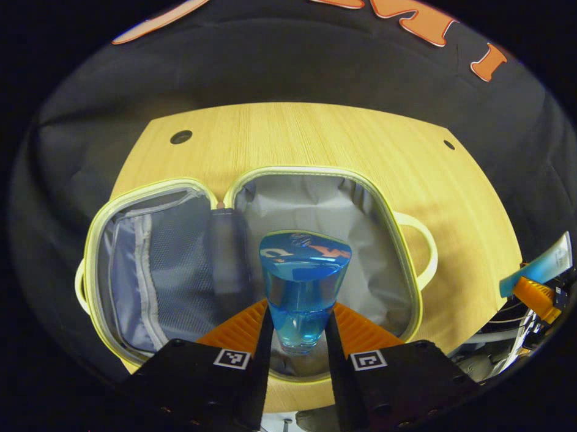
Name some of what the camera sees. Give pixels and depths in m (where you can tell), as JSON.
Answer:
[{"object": "open suitcase", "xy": [366, 231]}, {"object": "bottle", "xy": [301, 282], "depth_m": 0.081}]

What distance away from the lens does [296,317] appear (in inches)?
3.83

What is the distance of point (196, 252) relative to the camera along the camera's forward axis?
245 mm

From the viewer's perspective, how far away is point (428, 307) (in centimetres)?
22.2

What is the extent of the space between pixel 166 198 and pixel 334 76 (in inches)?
19.46

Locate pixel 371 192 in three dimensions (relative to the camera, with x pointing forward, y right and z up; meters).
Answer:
(0.261, 0.119, 0.039)

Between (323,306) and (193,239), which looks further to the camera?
(193,239)

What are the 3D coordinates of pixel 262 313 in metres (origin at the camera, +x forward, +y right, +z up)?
(0.118, -0.019, -0.076)

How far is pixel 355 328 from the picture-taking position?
0.10 m

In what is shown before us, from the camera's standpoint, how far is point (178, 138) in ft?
1.33

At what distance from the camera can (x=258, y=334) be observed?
0.09 meters

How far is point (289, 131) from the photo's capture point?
0.42 meters

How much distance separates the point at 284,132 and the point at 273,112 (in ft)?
0.31

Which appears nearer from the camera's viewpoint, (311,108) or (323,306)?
(323,306)

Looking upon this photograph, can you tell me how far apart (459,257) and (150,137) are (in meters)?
0.81

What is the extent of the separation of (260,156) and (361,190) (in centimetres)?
21.9

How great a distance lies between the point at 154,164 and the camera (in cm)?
37.2

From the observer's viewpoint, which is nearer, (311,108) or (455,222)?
(455,222)
